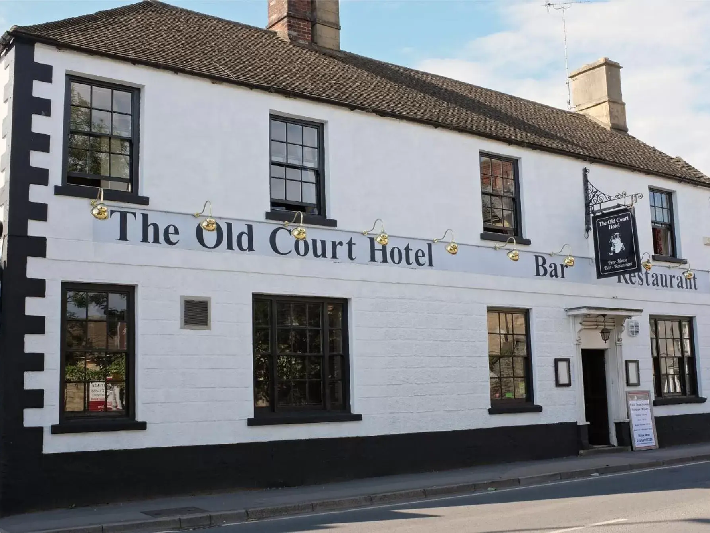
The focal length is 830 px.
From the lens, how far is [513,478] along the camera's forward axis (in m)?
13.9

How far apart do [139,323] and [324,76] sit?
21.2 feet

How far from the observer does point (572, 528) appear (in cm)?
916

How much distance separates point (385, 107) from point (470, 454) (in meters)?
6.79

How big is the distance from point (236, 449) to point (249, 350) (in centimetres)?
156

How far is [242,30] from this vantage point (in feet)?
56.9

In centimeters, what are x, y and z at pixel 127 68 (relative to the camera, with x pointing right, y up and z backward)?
(-352, 307, -1292)

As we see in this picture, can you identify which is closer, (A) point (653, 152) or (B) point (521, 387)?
(B) point (521, 387)

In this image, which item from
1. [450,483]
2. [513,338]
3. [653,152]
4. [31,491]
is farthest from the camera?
[653,152]

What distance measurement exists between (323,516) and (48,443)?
12.8 ft

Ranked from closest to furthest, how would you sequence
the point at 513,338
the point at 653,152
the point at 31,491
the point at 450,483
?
the point at 31,491 < the point at 450,483 < the point at 513,338 < the point at 653,152

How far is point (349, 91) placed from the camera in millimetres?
15862

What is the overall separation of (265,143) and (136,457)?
553 centimetres

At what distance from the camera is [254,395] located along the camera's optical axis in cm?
1341

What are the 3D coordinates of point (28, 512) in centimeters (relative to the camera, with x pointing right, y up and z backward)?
(-432, -326, -1107)

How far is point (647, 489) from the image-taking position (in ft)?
40.5

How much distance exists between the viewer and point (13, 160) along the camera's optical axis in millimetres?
11761

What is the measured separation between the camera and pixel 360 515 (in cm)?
1091

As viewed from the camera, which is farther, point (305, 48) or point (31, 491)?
point (305, 48)

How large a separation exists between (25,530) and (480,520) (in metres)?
5.45

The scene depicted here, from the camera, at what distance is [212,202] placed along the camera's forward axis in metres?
13.4

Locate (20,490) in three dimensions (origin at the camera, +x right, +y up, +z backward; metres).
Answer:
(-4.45, -2.97, -11.09)
